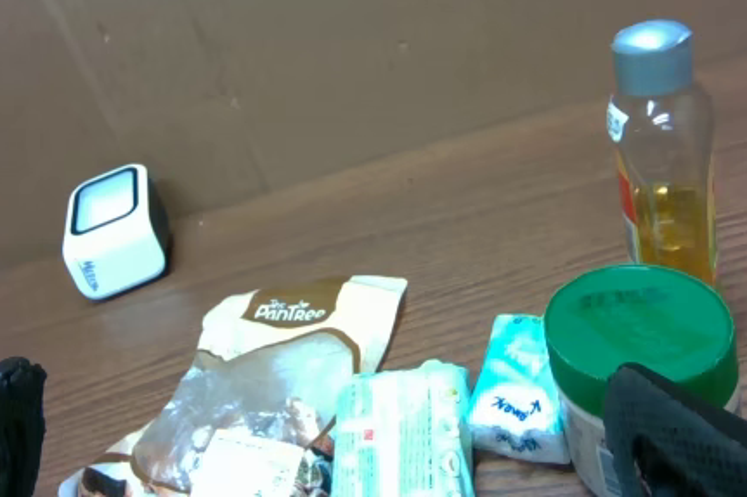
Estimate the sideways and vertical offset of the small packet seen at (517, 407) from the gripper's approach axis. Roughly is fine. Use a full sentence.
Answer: The in-plane displacement from the gripper axis to the small packet seen at (517, 407) amounts to 8 centimeters to the right and 13 centimeters down.
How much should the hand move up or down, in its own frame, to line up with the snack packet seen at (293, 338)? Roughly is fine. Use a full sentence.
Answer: The gripper's vertical error to the snack packet seen at (293, 338), expressed in its own frame, is 18 centimeters down.
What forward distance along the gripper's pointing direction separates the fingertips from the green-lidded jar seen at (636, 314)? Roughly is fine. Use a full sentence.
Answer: The forward offset of the green-lidded jar seen at (636, 314) from the gripper's fingertips along the gripper's axis is 10 centimeters.
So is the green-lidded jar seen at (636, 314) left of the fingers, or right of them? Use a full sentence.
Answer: To bring the tool in line with the green-lidded jar seen at (636, 314), nudge it right.
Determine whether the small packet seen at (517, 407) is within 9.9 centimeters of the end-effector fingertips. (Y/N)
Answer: N
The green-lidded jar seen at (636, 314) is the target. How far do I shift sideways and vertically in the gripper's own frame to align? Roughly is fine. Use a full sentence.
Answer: The in-plane displacement from the gripper axis to the green-lidded jar seen at (636, 314) amounts to 11 centimeters to the right and 6 centimeters down.
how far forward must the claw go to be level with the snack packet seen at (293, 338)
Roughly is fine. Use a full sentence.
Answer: Depth-wise, along the approach, the snack packet seen at (293, 338) lies in front of the fingers by 23 centimeters.
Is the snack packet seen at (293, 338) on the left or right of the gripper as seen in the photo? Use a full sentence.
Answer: Relative to the gripper, the snack packet seen at (293, 338) is on the left.
